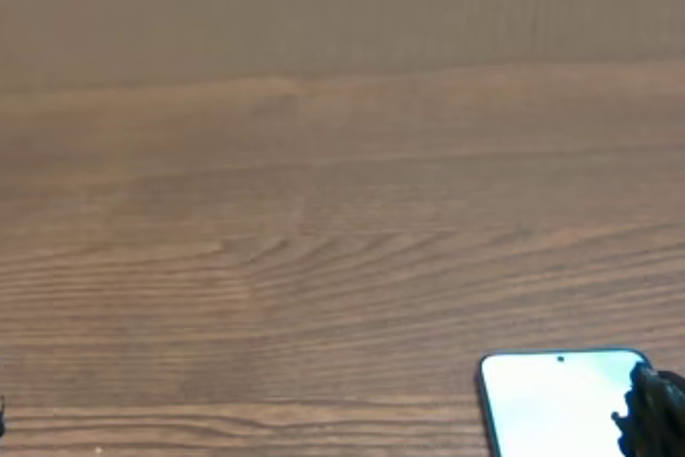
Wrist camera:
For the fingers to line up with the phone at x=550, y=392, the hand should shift 10.4 centimetres right.
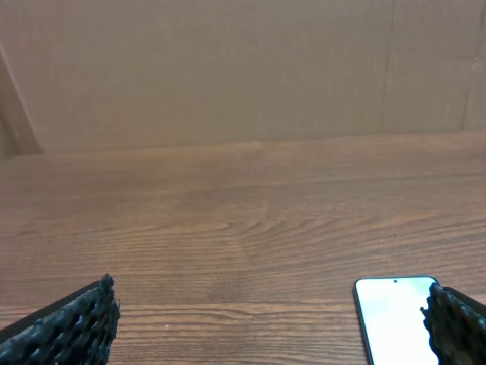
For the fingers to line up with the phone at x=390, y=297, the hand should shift 10.4 centimetres right.
